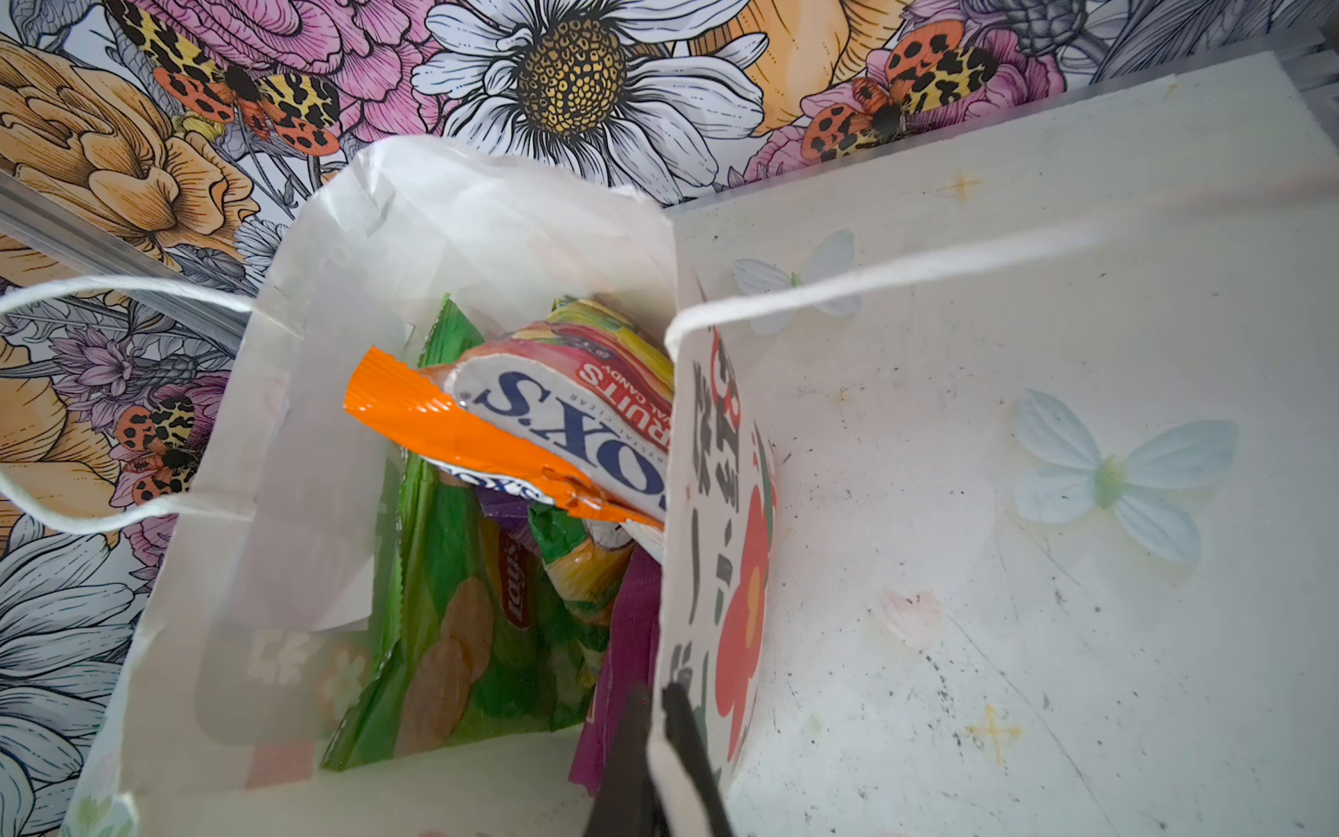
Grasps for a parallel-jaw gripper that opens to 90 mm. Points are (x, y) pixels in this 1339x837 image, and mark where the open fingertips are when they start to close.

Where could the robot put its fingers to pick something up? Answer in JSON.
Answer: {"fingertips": [[839, 266], [858, 310]]}

